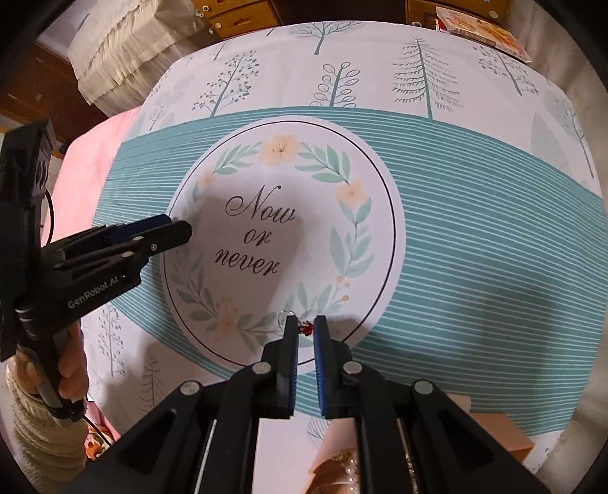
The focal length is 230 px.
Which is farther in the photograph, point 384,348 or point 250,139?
point 250,139

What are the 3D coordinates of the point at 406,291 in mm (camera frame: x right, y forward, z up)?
(61, 130, -18)

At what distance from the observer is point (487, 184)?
120mm

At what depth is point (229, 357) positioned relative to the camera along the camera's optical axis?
0.514 feet

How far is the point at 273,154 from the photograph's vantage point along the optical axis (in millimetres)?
167

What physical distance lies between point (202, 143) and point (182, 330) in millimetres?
177

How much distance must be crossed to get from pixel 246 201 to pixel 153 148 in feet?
0.602

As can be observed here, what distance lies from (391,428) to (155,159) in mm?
311

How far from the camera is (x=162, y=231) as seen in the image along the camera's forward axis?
0.144 m

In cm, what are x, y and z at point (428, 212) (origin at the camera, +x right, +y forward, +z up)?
(7.9, 13.1, 3.2)

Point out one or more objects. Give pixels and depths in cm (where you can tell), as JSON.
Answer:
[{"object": "red stone", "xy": [306, 328], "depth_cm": 14.0}, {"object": "pink jewelry box", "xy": [494, 429]}, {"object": "cream sleeve", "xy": [47, 427]}]

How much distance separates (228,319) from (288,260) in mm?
63

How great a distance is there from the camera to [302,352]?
0.468 feet

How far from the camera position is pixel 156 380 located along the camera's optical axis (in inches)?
6.99

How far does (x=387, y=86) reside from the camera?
0.148 m

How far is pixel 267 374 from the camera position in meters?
0.076

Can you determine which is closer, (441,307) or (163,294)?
(441,307)

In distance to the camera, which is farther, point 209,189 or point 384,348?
point 209,189
